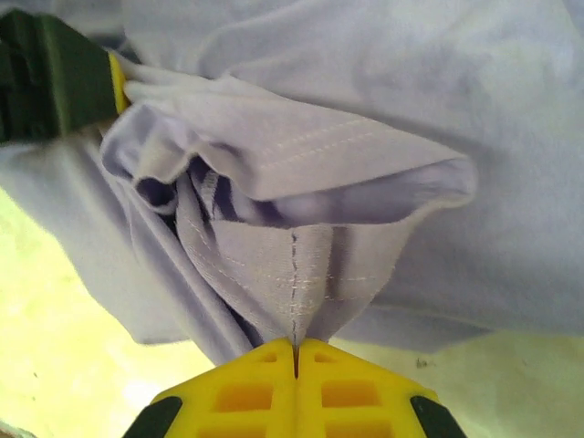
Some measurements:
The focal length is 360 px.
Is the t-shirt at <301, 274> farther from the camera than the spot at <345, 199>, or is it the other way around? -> the spot at <345, 199>
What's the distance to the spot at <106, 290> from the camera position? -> ~21.3 cm
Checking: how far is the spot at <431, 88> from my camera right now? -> ~18.9 cm
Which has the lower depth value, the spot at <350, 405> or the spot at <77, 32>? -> the spot at <350, 405>
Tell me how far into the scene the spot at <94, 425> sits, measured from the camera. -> ~20.2 cm
